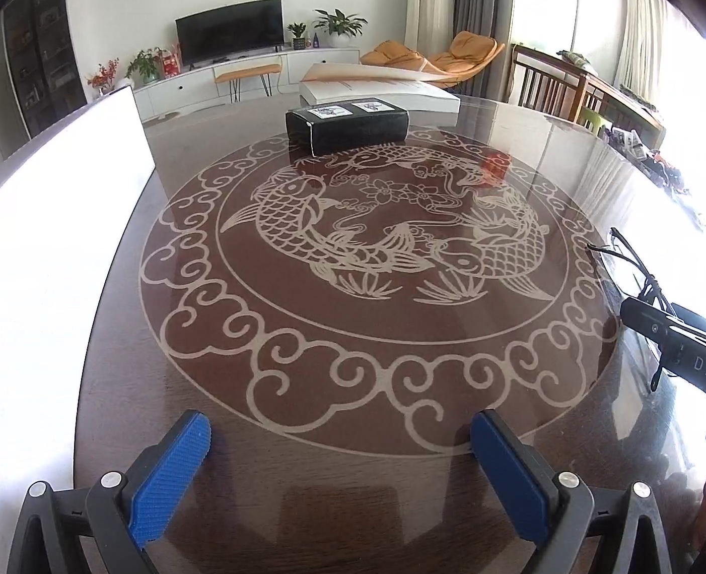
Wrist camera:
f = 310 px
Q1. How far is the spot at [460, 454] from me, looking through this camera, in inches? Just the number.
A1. 4.0

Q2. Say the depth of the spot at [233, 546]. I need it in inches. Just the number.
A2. 2.9

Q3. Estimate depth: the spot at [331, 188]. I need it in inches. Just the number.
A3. 8.5

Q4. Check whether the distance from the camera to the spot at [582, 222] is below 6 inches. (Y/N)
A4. N

